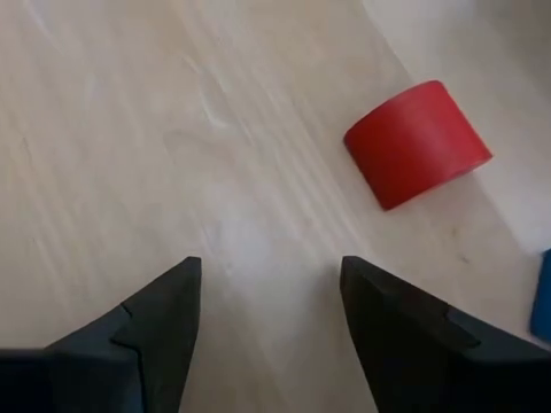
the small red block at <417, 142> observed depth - 0.100 m
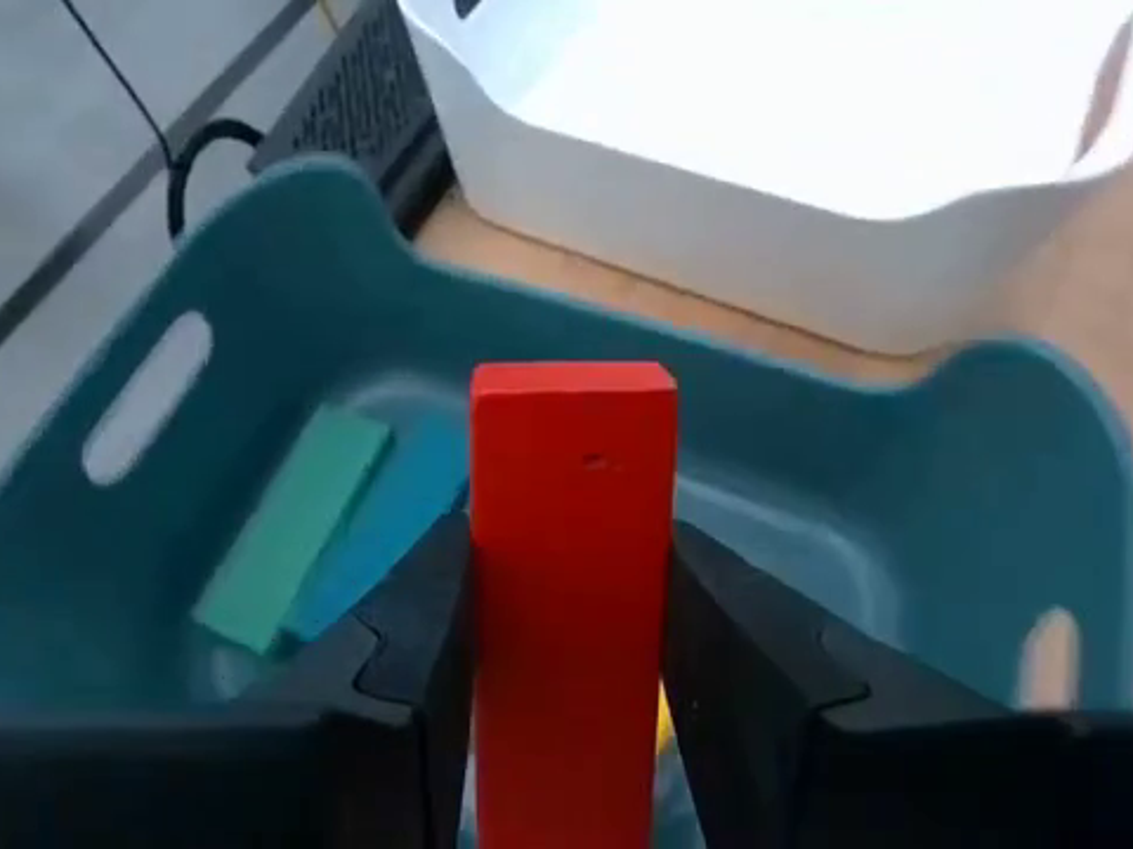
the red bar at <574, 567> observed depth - 0.094 m
